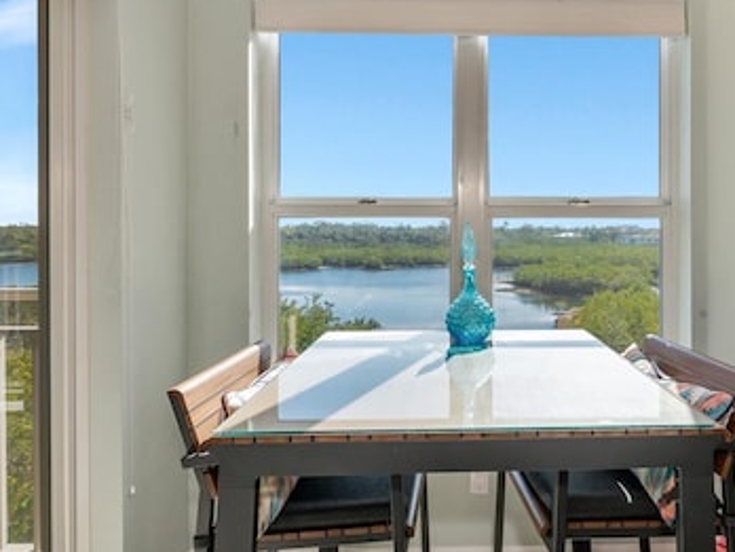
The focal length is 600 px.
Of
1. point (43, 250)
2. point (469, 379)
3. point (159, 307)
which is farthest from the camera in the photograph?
point (159, 307)

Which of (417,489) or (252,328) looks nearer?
(417,489)

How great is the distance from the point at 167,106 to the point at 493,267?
1305mm

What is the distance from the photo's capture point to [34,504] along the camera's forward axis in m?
1.80

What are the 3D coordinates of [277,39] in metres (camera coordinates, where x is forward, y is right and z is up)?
(2.45, -0.33, 0.94)

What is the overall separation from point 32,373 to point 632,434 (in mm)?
1552

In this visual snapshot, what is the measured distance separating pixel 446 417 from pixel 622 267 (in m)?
1.41

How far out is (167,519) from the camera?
221 centimetres

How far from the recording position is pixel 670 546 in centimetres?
211

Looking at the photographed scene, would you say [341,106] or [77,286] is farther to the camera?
[341,106]

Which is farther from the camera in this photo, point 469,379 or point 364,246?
point 364,246

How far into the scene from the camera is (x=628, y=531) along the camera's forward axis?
139 centimetres

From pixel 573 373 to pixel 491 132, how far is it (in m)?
1.15

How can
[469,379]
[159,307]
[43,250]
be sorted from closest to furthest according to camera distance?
[469,379]
[43,250]
[159,307]

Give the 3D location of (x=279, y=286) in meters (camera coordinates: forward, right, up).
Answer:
(2.48, -0.32, -0.04)

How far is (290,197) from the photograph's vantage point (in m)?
2.45

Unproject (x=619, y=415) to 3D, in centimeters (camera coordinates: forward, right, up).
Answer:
(115, 51, -28)

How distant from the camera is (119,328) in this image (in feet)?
6.21

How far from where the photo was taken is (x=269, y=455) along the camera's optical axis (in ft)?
3.95

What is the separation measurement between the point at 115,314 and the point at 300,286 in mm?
745

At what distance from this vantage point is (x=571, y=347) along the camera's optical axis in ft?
5.95

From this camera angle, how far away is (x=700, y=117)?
2072 millimetres

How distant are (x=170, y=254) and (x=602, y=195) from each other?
1.62 meters
